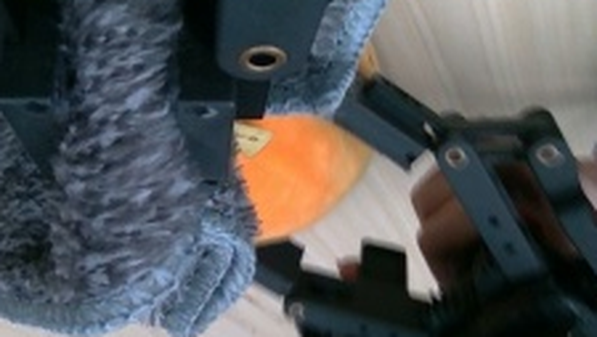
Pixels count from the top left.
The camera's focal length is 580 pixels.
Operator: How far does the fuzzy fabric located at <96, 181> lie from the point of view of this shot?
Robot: 3 inches
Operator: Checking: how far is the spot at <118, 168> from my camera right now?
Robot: 3 inches
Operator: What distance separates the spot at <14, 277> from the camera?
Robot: 3 inches
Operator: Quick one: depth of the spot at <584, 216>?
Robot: 7 inches
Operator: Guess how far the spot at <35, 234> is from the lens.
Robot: 3 inches
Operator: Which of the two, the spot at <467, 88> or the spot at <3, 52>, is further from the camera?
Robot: the spot at <467, 88>
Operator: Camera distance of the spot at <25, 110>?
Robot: 3 inches
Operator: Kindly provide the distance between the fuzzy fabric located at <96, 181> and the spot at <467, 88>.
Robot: 11 inches
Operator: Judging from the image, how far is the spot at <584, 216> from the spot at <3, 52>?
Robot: 6 inches
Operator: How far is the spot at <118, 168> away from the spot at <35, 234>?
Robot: 1 inch
